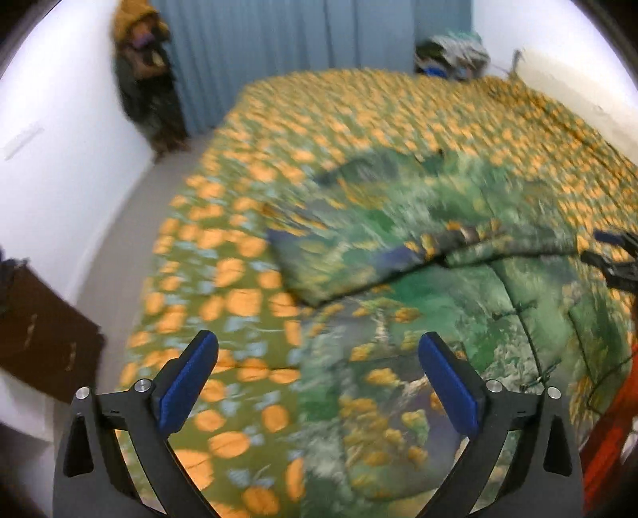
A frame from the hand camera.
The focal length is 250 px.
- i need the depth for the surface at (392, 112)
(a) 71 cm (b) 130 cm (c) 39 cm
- a
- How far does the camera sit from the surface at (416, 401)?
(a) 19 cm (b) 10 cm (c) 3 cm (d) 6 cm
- a
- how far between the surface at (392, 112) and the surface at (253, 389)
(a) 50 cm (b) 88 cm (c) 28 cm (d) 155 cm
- b
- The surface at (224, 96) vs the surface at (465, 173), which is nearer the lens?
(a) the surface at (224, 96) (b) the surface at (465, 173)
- b
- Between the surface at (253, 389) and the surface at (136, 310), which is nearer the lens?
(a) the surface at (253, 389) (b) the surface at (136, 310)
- a
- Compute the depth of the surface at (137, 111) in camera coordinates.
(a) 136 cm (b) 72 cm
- a
